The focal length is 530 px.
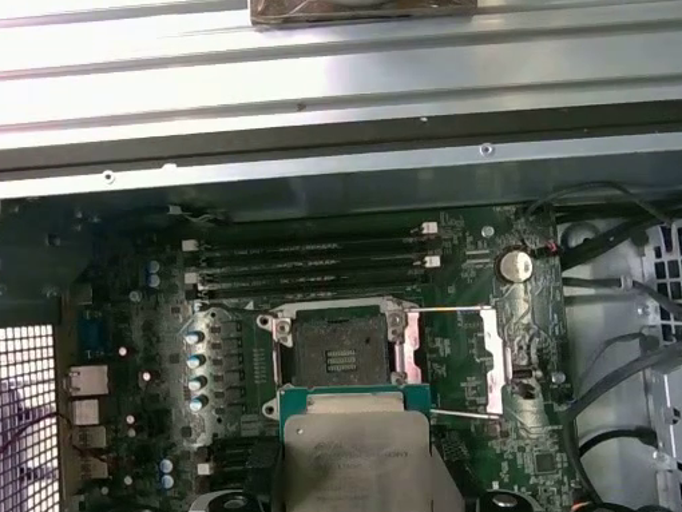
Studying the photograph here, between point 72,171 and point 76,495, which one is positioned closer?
point 72,171

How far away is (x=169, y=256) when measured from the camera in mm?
337

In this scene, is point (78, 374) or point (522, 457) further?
point (522, 457)

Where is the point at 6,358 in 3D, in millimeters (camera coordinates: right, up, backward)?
(-165, -51, -253)

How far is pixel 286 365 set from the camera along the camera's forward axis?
330 millimetres

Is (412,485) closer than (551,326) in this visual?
Yes

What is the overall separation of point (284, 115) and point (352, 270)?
12.0 centimetres

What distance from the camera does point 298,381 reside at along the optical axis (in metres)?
0.328

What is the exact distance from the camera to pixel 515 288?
0.338 metres

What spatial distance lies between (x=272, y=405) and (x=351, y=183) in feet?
0.502

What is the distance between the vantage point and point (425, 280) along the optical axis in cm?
33.6

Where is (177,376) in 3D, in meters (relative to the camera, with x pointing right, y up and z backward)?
(-0.103, -0.076, -0.331)

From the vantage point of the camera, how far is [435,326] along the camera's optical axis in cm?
33.6

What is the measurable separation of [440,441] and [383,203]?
0.622ft

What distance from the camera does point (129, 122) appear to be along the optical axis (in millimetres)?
365

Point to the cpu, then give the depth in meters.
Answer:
(356,467), 0.157 meters

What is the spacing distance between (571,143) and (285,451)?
0.145 meters

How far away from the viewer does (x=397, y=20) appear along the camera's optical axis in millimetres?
375
